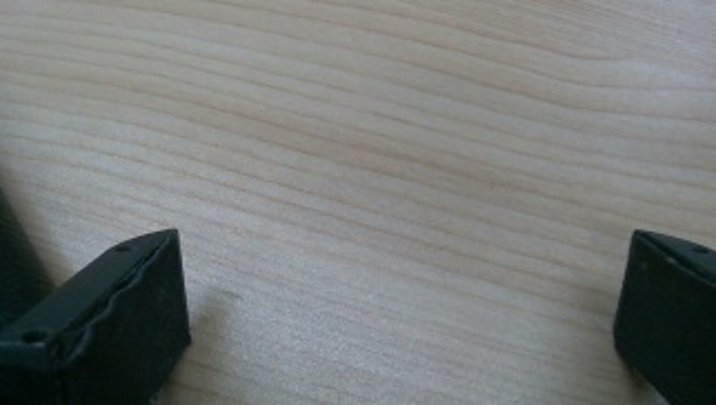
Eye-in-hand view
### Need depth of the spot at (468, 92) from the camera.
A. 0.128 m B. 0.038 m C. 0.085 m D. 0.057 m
A

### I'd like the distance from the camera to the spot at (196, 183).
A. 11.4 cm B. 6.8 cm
A

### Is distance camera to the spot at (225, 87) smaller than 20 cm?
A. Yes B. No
A

